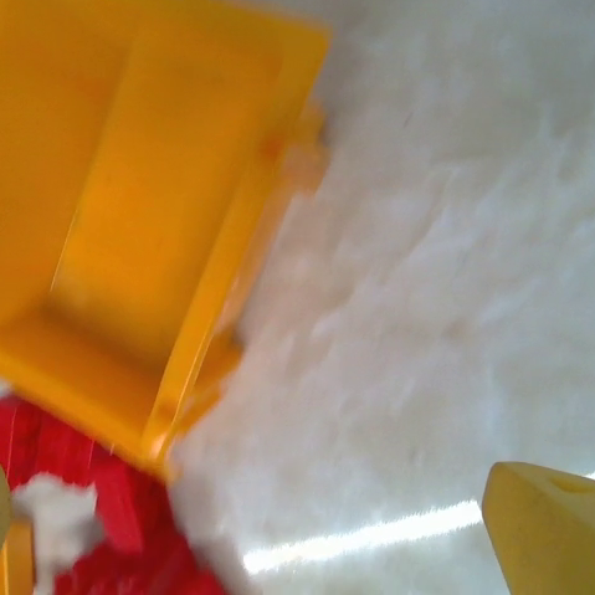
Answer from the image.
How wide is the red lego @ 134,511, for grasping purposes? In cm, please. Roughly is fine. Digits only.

3

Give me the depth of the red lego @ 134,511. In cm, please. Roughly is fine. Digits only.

22

